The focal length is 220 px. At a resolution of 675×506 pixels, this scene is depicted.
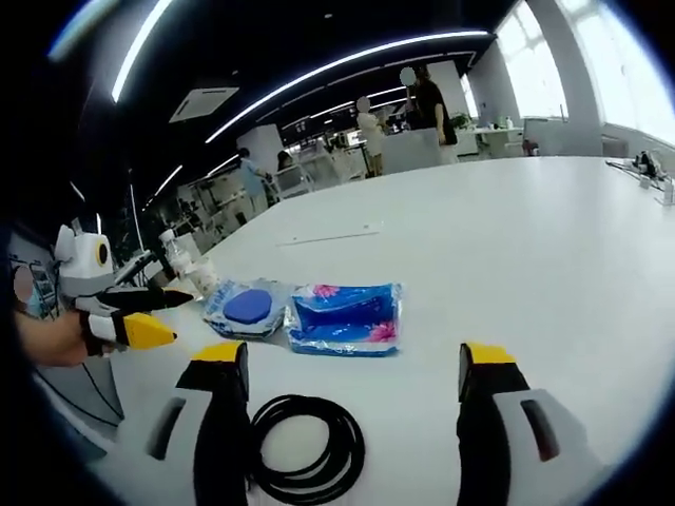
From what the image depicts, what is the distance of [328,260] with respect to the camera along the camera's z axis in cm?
41.6

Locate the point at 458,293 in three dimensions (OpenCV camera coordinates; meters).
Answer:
(0.130, 0.057, 0.239)

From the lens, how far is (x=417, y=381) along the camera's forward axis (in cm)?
16.2

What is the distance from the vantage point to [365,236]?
459 millimetres

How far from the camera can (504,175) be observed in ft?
1.81

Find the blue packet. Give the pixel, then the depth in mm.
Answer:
(346, 316), 244 mm

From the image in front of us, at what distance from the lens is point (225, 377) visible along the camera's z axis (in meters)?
0.07

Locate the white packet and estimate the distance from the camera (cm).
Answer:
(248,308), 32.1 cm

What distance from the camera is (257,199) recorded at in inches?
143.41

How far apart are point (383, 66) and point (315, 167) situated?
391.1 centimetres

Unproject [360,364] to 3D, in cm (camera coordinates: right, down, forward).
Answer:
(1.1, 11.6, 19.7)

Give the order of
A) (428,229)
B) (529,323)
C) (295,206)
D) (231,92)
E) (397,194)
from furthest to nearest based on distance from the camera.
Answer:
(231,92) → (295,206) → (397,194) → (428,229) → (529,323)

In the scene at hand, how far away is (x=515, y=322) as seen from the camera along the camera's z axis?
17.0 centimetres

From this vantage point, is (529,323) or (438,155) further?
(438,155)

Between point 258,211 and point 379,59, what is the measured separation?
4.22m

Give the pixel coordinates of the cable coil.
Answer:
(307, 448)

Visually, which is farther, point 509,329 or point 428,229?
point 428,229

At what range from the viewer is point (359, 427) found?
5.15 inches

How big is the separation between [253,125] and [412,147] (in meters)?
5.52

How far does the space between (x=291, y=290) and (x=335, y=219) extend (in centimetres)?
31.6
